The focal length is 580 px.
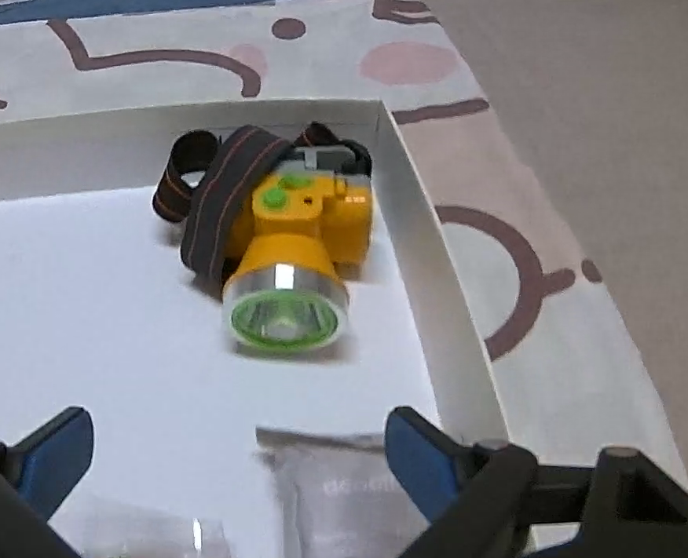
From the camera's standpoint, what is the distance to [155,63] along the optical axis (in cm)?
36.3

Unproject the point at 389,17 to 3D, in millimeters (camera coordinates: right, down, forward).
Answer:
(39, -190, 397)

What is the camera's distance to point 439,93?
34.6 cm

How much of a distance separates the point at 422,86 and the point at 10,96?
27.1 centimetres

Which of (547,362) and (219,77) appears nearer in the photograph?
(547,362)

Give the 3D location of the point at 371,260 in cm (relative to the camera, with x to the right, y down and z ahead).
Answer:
(1.3, -0.9, 28.6)

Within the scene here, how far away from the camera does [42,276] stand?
25.7cm

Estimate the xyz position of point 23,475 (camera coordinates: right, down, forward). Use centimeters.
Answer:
(-5.4, 3.5, 8.6)

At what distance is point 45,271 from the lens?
0.849ft

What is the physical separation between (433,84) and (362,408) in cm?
21.4

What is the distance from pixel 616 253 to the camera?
32.5cm

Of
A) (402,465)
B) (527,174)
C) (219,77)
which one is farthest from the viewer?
(219,77)

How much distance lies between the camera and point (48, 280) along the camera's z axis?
0.842 feet

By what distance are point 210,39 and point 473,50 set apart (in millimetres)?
206

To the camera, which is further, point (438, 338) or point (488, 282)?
point (488, 282)

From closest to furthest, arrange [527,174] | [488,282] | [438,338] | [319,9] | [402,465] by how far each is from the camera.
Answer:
1. [402,465]
2. [438,338]
3. [488,282]
4. [527,174]
5. [319,9]

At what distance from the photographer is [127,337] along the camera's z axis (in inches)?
9.63

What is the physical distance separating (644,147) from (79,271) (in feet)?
1.28

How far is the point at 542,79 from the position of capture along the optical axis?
0.42m

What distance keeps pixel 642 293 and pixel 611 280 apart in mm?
22

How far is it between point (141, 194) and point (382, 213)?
0.13m

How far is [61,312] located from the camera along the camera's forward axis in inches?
9.72

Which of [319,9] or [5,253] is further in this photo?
[319,9]
